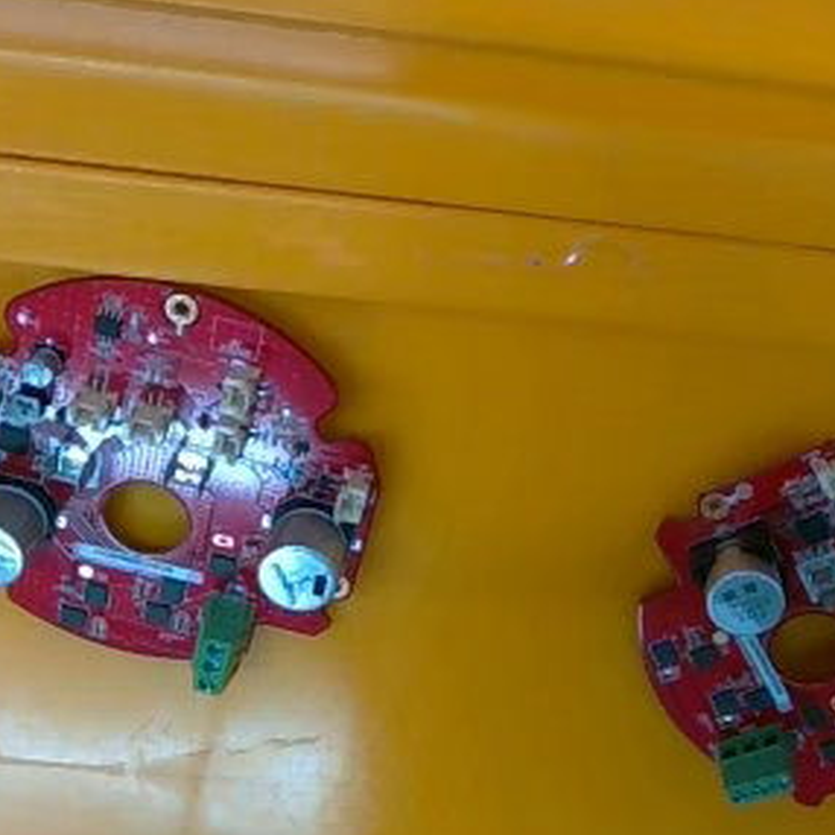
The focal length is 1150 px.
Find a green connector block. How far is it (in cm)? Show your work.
Position in the image: (745, 766)
Opposite edges: (722, 773), (793, 755)
Size in the image = √((793 - 722)² + (773 - 755)²) = 73 px
True size ≈ 1.7 cm
Depth = focal length · true size / size in the image = 1150 · 1.7 / 73 = 26.8 cm
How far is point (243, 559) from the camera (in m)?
0.25
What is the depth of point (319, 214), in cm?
16.4
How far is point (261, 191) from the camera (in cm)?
16.3
